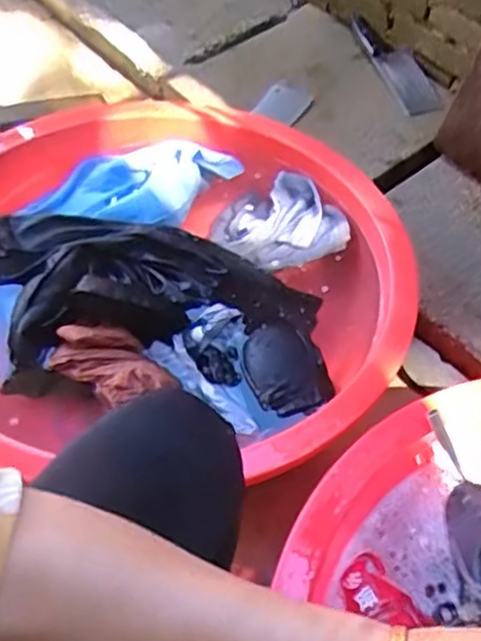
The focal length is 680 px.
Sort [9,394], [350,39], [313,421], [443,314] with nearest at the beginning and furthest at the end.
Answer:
1. [313,421]
2. [9,394]
3. [443,314]
4. [350,39]

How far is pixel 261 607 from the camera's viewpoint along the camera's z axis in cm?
27.7

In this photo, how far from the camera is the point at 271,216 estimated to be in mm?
1060

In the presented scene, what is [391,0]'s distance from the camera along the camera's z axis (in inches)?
55.19

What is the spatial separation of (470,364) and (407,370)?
100 mm

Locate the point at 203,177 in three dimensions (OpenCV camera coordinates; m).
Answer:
(-0.057, -0.228, 1.148)

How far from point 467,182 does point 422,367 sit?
0.383 meters

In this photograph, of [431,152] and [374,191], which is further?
[431,152]

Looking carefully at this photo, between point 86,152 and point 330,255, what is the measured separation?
0.434 metres

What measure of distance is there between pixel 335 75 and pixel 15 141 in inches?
23.31

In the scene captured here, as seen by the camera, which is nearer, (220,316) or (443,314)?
(220,316)

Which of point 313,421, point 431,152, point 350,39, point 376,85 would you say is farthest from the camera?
point 350,39

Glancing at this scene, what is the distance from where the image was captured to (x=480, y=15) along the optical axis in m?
1.257

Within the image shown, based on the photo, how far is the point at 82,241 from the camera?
1.007 meters

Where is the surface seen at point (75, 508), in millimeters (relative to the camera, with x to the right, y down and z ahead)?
(-73, 84, 301)

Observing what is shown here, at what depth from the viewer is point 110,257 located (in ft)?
3.237

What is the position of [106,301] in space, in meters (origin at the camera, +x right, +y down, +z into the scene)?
(-0.171, -0.022, 0.906)

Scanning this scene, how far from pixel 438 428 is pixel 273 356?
240mm

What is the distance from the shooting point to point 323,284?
99.4 cm

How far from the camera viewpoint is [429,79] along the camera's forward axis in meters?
1.349

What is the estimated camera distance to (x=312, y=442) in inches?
29.87

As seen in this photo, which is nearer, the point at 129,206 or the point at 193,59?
the point at 129,206

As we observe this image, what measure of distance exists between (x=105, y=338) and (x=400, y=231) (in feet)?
1.423
